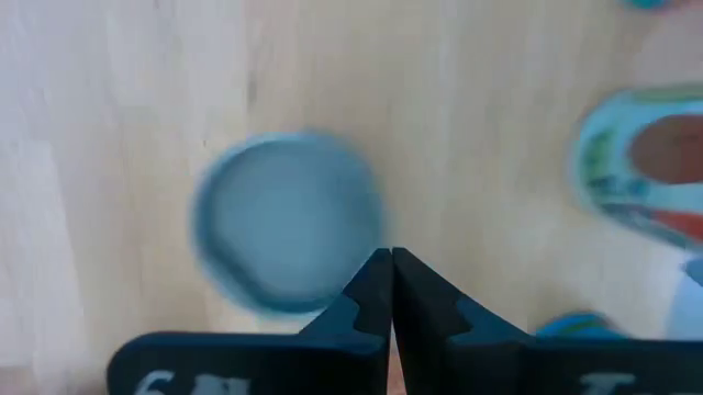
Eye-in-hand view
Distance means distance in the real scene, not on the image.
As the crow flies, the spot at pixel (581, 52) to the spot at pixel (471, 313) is 5.3 in.
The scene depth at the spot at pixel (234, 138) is 10.8 in.
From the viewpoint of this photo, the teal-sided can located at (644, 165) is 4.9 in away.
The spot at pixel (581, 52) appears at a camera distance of 5.7 in.
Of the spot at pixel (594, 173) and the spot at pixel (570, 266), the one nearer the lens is the spot at pixel (594, 173).
